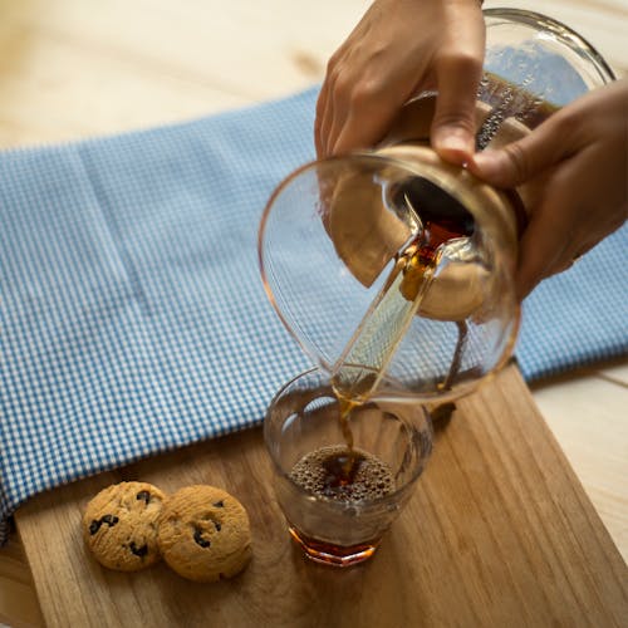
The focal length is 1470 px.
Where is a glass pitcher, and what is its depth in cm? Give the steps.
Pixel: (421, 231)
Edge pixels: (327, 371), (557, 24)
Apparent size = √((557 - 327)² + (371 - 24)²) = 416 px
Physical size ≈ 18.5 cm
Distance from the camera = focal length · physical size / apparent size = 1470 · 18.5 / 416 = 65.4 cm
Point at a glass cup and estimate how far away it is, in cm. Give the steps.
Pixel: (342, 466)
Edge pixels: (322, 371), (352, 564)
Apparent size = √((352 - 322)² + (564 - 371)²) = 195 px
Physical size ≈ 9.7 cm
Distance from the camera = focal length · physical size / apparent size = 1470 · 9.7 / 195 = 73.1 cm
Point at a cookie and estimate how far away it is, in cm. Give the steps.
Pixel: (205, 534)
Edge pixels: (177, 491), (231, 575)
Apparent size = √((231 - 177)² + (575 - 491)²) = 100 px
Physical size ≈ 4.8 cm
Distance from the camera = focal length · physical size / apparent size = 1470 · 4.8 / 100 = 70.6 cm
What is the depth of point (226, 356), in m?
0.805
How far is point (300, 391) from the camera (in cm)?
72.4
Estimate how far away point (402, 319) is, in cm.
67.0
